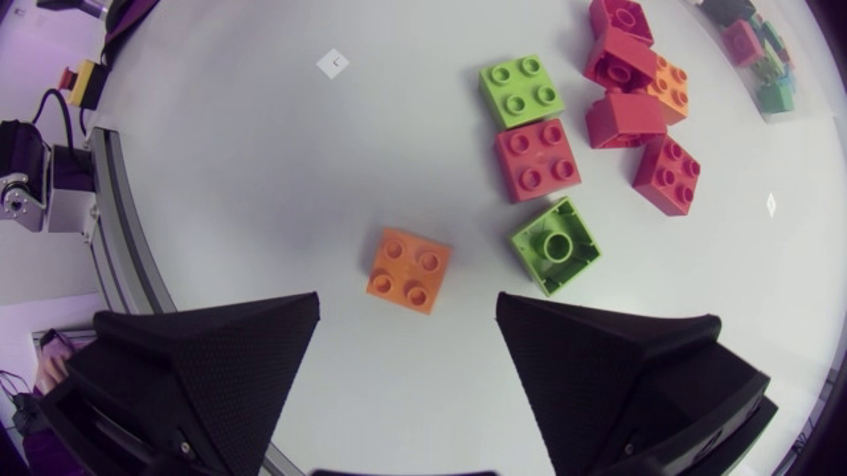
From the viewpoint of this photo, the orange brick at <406, 270> is 129 mm away.
From the viewpoint of this photo, the red brick at <537, 158> is 121 mm away.
From the viewpoint of this photo, the green brick at <556, 245> is 122 mm away.
From the image, the width of the orange brick at <406, 270> is estimated at 31 mm.
Going straight from the orange brick at <406, 270> to the red brick at <537, 158> covers 76 mm.
